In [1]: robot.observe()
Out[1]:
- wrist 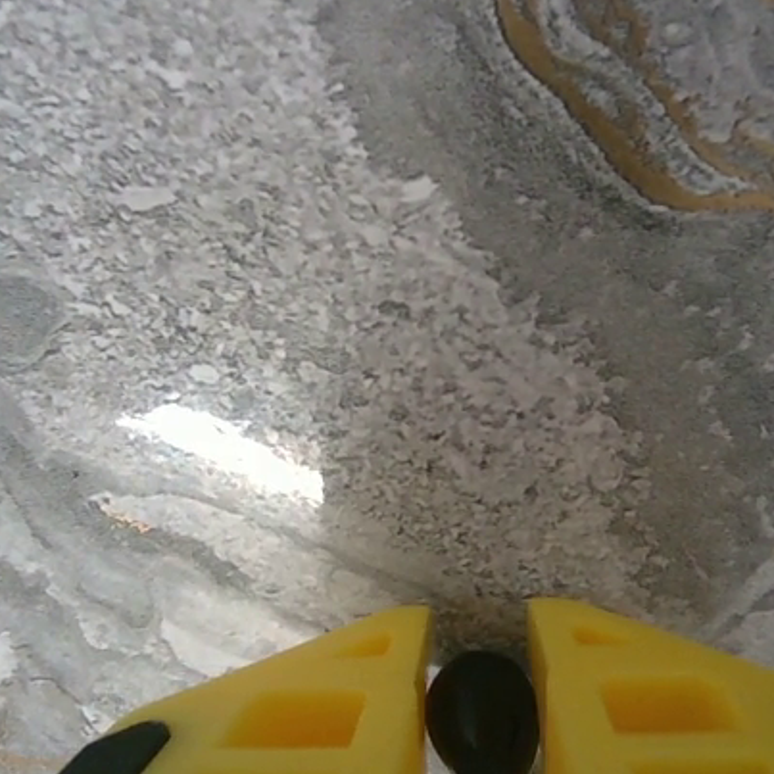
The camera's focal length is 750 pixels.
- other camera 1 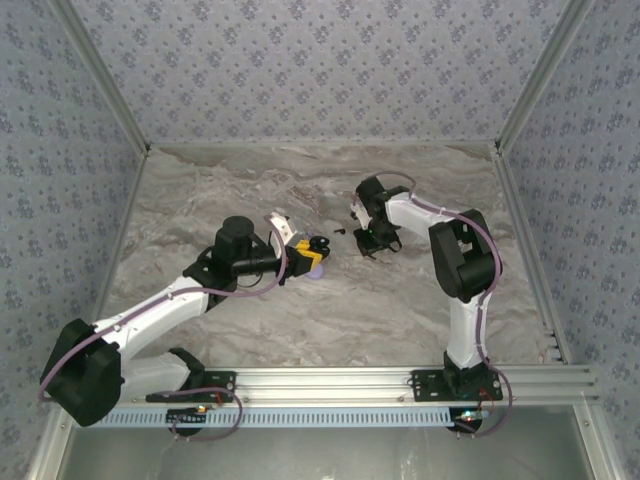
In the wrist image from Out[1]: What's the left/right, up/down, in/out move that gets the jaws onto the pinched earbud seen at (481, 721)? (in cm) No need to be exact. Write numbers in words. Left by zero centimetres / down by zero centimetres / back by one centimetre
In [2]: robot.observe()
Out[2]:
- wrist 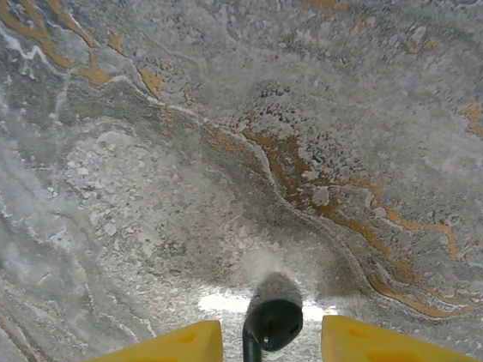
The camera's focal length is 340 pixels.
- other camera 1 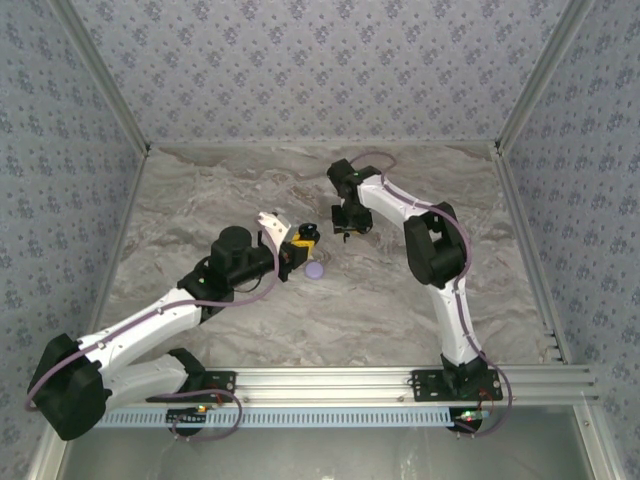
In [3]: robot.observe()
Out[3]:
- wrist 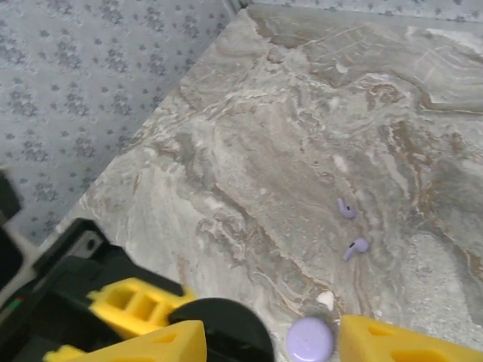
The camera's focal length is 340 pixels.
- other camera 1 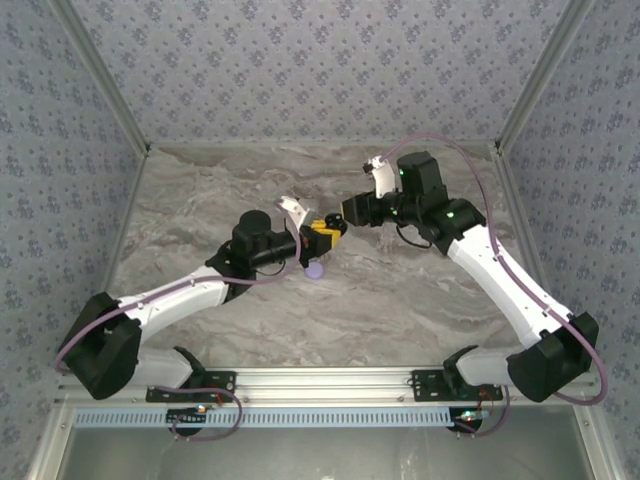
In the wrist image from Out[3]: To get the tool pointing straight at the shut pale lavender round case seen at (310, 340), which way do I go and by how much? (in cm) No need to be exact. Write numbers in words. Right by four centimetres / down by twenty centimetres
